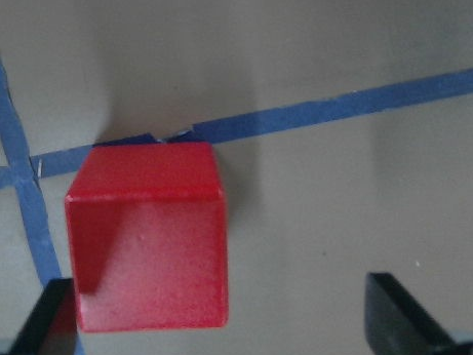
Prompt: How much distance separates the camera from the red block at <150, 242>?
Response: ~14.8 centimetres

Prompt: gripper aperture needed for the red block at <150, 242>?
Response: ~4.9 centimetres

